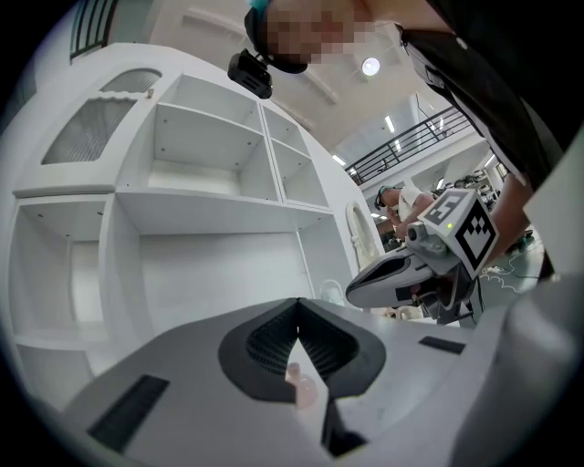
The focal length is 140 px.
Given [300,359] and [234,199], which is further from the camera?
[300,359]

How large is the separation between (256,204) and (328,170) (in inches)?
57.80

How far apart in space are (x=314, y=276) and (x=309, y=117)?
5842 mm

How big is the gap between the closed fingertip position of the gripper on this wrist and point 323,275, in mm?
582

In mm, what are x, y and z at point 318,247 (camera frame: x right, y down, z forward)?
(113, 69, 675)

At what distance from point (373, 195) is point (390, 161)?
1.568m

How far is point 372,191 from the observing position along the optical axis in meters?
3.709

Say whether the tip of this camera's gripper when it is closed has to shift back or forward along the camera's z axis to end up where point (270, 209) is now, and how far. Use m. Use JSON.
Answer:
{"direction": "forward", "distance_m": 0.300}

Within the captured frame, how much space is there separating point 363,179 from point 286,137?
4.684 metres

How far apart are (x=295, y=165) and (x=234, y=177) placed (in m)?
0.315

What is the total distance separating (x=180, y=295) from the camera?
0.345 m

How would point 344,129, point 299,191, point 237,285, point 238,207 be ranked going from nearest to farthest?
1. point 238,207
2. point 237,285
3. point 299,191
4. point 344,129

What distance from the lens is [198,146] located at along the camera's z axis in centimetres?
41.3

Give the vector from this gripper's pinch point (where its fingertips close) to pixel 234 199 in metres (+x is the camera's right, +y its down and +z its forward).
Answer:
(-0.152, -0.136, 0.200)

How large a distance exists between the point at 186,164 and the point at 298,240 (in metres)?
0.661

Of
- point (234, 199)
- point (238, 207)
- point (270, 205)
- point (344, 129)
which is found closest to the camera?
point (234, 199)

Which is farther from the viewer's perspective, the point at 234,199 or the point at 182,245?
the point at 182,245

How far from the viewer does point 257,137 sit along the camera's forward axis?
468 mm

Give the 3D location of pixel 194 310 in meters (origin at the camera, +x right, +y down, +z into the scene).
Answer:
(-0.327, 0.251, 0.358)

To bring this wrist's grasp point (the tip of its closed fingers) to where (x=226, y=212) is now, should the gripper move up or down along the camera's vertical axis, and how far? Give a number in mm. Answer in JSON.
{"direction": "up", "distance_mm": 111}

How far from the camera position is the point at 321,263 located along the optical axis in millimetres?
661

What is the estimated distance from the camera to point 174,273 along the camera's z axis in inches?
14.00

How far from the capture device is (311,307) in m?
0.091

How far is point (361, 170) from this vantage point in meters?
4.541

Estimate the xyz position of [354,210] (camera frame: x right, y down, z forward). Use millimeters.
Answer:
(700, -278, 1545)

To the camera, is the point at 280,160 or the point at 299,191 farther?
the point at 299,191

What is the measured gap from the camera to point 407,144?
11.817 feet
